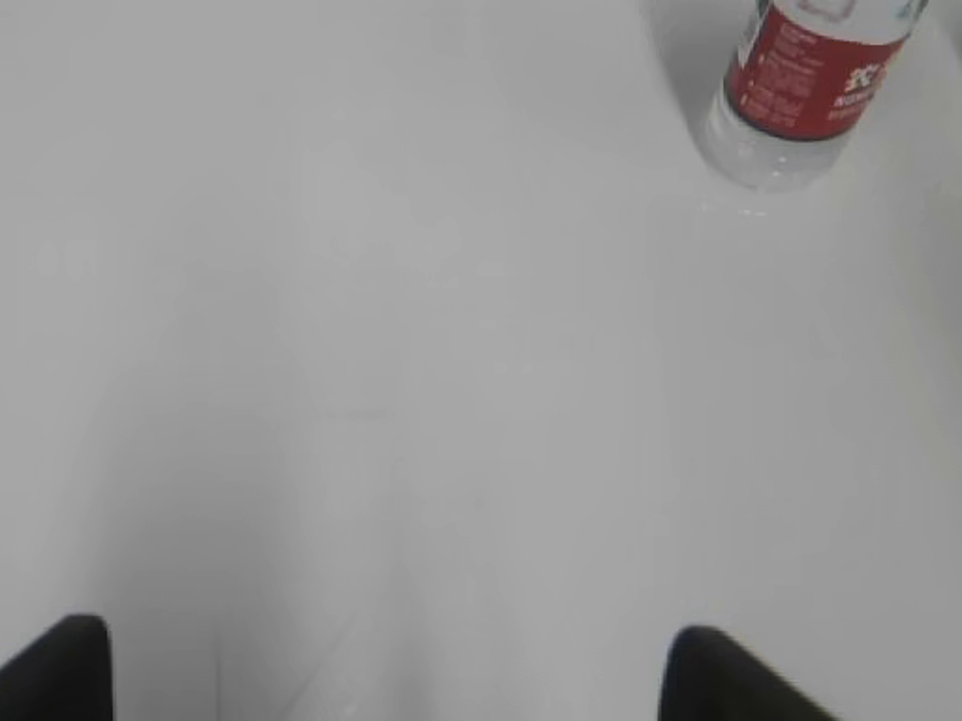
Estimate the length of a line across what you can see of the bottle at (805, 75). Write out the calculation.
True size ~ 5.4 cm
Opposite edges: (742, 39), (863, 109)
Apparent size = sqrt((863 - 742)**2 + (109 - 39)**2) = 140 px
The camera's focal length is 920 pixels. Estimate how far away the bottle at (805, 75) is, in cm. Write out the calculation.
Distance from the camera = focal length * true size / apparent size = 920 * 5.4 / 140 = 35.5 cm
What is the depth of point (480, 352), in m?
0.377
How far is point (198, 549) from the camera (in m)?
0.337
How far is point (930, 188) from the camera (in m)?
0.415
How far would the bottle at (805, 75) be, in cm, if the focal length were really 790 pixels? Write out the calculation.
Distance from the camera = focal length * true size / apparent size = 790 * 5.4 / 140 = 30.5 cm
